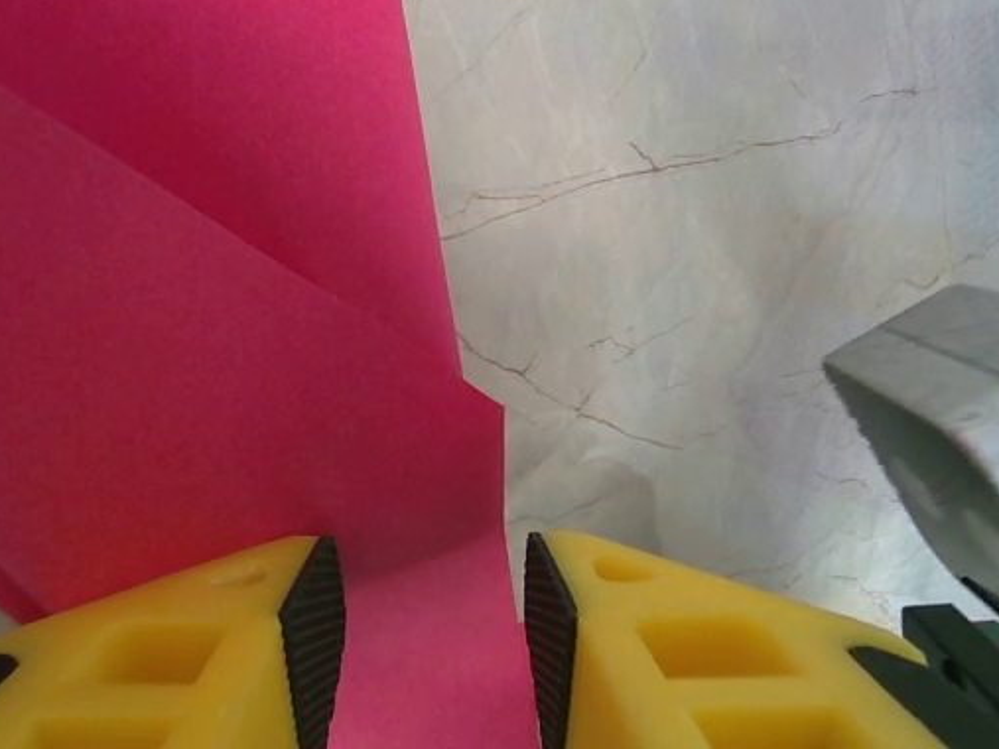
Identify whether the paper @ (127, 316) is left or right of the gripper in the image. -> left
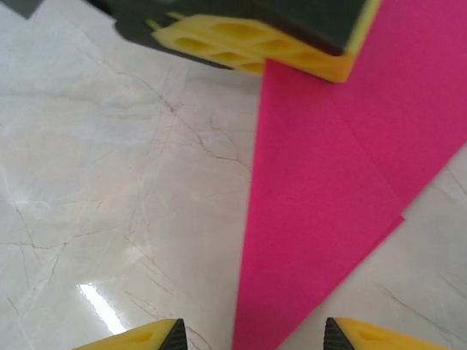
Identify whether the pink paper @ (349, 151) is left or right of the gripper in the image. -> right
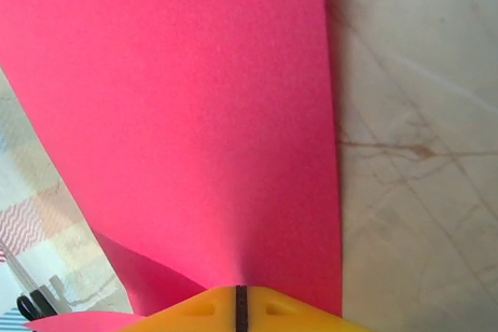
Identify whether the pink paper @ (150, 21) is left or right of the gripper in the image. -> left
